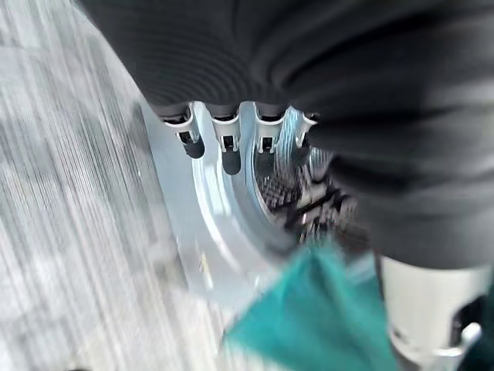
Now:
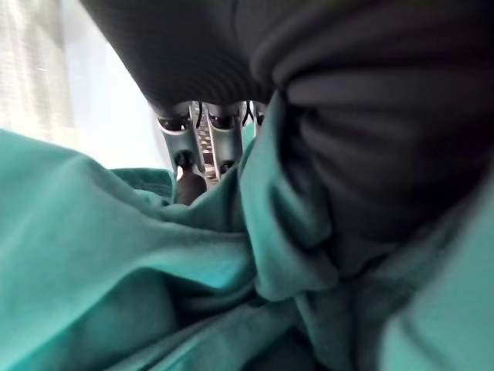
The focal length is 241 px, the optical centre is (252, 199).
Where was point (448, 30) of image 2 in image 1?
on the gripper
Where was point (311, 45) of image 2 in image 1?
on the gripper
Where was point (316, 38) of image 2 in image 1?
on the gripper
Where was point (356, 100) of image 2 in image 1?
on the gripper
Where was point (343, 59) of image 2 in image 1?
on the gripper
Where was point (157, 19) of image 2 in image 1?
on the gripper
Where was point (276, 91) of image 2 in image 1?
on the gripper
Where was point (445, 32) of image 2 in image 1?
on the gripper
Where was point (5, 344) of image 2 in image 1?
out of view
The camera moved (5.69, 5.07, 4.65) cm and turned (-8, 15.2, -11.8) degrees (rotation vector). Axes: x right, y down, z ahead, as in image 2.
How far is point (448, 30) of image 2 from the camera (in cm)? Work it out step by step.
Match in image 1: it moves with the camera, so can't triangulate
Estimated depth ≈ 4.8 cm
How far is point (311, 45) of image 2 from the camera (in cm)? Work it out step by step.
Match in image 1: it moves with the camera, so can't triangulate
Estimated depth ≈ 6.2 cm
